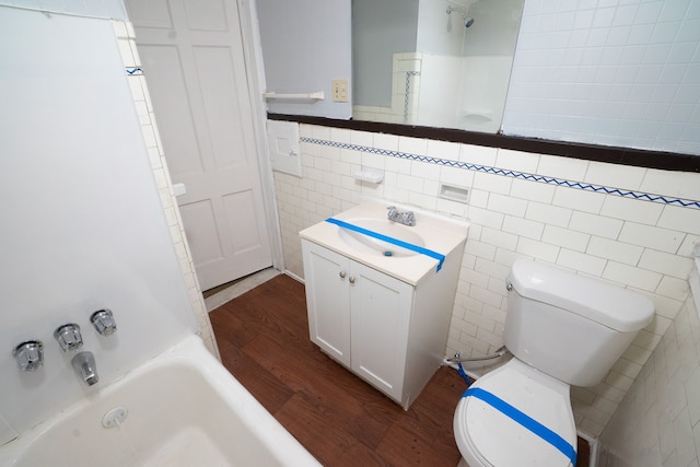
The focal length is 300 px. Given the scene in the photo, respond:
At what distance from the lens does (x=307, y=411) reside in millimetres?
1516

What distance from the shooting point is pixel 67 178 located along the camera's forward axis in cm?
92

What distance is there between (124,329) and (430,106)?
2.01 meters

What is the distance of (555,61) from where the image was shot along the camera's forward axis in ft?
3.41

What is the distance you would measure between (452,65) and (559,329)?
1.78 meters

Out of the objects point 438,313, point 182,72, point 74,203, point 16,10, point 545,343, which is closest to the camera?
point 16,10

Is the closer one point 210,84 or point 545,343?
point 545,343

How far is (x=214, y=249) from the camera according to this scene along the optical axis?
7.36 ft

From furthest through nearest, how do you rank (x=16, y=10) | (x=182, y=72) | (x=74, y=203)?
(x=182, y=72) → (x=74, y=203) → (x=16, y=10)

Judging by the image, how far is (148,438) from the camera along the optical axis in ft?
4.02

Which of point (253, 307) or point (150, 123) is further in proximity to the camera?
point (253, 307)

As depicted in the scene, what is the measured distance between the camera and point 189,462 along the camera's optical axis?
48.6 inches

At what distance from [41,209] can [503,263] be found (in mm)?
1673

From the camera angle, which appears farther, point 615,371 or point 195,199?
point 195,199

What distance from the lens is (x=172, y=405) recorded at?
4.13 feet

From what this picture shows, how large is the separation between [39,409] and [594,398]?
2.10m

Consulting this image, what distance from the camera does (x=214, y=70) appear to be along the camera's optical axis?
6.13 ft

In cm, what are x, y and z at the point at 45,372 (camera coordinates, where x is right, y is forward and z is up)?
(-101, 101, -46)

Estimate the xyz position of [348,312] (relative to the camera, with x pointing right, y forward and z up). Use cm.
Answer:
(-1, 146, -38)

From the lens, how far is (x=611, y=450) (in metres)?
1.15

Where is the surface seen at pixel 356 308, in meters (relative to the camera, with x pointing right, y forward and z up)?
(0.03, 1.41, -0.35)

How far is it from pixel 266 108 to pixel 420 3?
1115 millimetres

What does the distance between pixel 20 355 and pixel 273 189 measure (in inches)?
63.5
